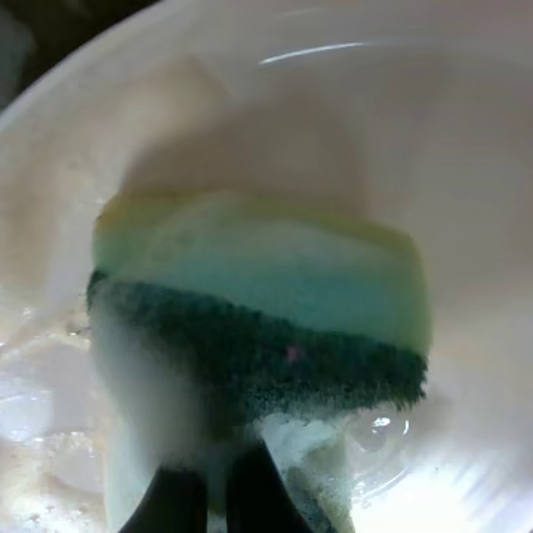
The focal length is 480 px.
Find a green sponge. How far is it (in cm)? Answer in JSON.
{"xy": [268, 290], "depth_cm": 8.3}
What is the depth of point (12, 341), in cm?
8.9
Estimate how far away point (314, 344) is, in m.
0.086
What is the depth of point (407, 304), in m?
0.095
